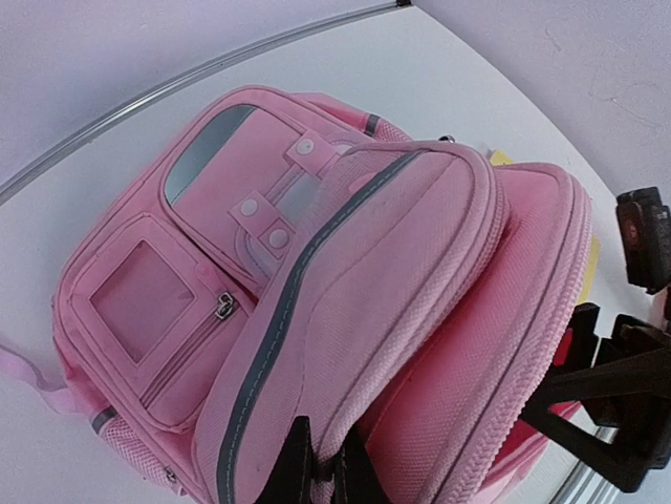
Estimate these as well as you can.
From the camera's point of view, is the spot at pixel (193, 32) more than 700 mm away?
no

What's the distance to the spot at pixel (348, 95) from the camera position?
roughly 457 mm

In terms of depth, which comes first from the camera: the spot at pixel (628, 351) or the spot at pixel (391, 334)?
the spot at pixel (391, 334)

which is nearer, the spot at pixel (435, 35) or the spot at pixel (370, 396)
the spot at pixel (370, 396)

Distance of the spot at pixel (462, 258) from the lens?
roughly 86 mm

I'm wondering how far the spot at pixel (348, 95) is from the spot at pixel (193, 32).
roughly 235 mm

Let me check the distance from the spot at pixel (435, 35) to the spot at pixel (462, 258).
roughly 630 mm

